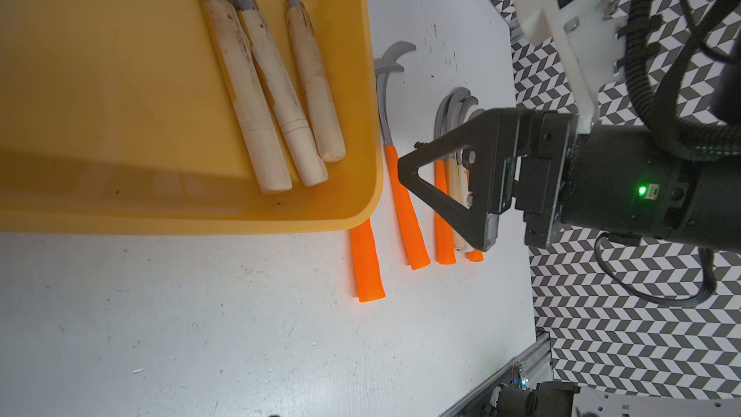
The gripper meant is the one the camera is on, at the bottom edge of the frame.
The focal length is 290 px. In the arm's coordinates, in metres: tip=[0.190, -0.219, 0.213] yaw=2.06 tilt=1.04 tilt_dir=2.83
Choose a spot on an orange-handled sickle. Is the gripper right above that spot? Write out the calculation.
Orange-handled sickle: pixel (366, 261)
Spot straight below the gripper: (204, 355)
Gap right in the image ≈ 0.135 m
Gap up in the image ≈ 0.077 m
Image right, in the arm's axes = (cos(yaw), sin(yaw)) = (cos(2.06), sin(2.06)) = (-0.470, 0.883)
Image up, in the arm's axes = (-sin(yaw), cos(yaw)) = (-0.883, -0.470)
Move = gap right * image right + gap up * image up = 0.135 * (-0.470, 0.883) + 0.077 * (-0.883, -0.470) = (-0.131, 0.083) m
Target = tip + move = (0.190, -0.219) + (-0.131, 0.083) = (0.059, -0.136) m
Length of the move = sqrt((-0.131)^2 + 0.083^2) = 0.155 m
Lined up (within 0.02 m)? 0.155 >= 0.02, so no
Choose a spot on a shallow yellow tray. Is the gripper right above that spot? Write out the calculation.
Shallow yellow tray: pixel (109, 148)
Spot straight below the gripper: (204, 355)
Gap right in the image ≈ -0.066 m
Gap up in the image ≈ 0.123 m
Image right, in the arm's axes = (cos(yaw), sin(yaw)) = (cos(2.06), sin(2.06)) = (-0.470, 0.883)
Image up, in the arm's axes = (-sin(yaw), cos(yaw)) = (-0.883, -0.470)
Move = gap right * image right + gap up * image up = -0.066 * (-0.470, 0.883) + 0.123 * (-0.883, -0.470) = (-0.078, -0.116) m
Target = tip + move = (0.190, -0.219) + (-0.078, -0.116) = (0.112, -0.335) m
Length of the move = sqrt((-0.078)^2 + (-0.116)^2) = 0.140 m
Lined up (within 0.02 m)? 0.140 >= 0.02, so no
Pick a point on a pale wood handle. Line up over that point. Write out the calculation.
Pale wood handle: pixel (304, 46)
Spot straight below the gripper: (204, 355)
Gap right in the image ≈ 0.038 m
Gap up in the image ≈ 0.245 m
Image right, in the arm's axes = (cos(yaw), sin(yaw)) = (cos(2.06), sin(2.06)) = (-0.470, 0.883)
Image up, in the arm's axes = (-sin(yaw), cos(yaw)) = (-0.883, -0.470)
Move = gap right * image right + gap up * image up = 0.038 * (-0.470, 0.883) + 0.245 * (-0.883, -0.470) = (-0.234, -0.082) m
Target = tip + move = (0.190, -0.219) + (-0.234, -0.082) = (-0.044, -0.301) m
Length of the move = sqrt((-0.234)^2 + (-0.082)^2) = 0.248 m
Lined up before moving (within 0.02 m)? 0.248 >= 0.02, so no
